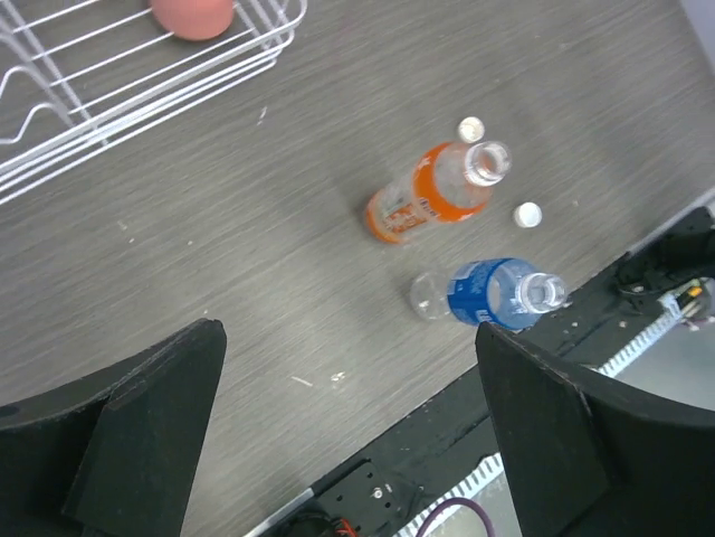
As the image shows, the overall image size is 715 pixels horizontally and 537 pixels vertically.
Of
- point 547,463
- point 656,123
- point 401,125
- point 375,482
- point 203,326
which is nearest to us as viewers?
point 547,463

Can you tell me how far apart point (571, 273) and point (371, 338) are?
290mm

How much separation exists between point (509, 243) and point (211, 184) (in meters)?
0.365

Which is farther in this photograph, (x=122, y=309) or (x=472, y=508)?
(x=472, y=508)

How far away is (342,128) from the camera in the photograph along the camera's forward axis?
0.508 meters

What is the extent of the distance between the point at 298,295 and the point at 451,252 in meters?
0.193

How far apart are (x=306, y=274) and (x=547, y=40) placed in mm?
465

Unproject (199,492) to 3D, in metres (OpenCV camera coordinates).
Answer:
(-0.160, 0.223, 0.438)

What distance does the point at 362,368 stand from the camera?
493 millimetres

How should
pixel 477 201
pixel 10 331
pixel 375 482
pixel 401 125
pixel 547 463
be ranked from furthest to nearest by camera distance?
1. pixel 401 125
2. pixel 375 482
3. pixel 10 331
4. pixel 477 201
5. pixel 547 463

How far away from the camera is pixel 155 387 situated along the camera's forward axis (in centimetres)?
10.1

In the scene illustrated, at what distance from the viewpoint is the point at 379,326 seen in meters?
0.502

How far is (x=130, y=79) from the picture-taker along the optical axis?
44.0 cm

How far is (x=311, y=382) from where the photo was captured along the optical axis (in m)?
0.477

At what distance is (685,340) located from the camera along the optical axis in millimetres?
625

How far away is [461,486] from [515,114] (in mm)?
470

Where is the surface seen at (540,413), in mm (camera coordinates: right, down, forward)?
(41, 32, 98)

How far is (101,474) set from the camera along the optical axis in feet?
0.265

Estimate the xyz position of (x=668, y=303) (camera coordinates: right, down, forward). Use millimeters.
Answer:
(444, 47, 622)

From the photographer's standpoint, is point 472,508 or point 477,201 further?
point 472,508

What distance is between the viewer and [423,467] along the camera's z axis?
500mm

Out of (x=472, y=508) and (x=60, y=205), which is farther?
(x=472, y=508)
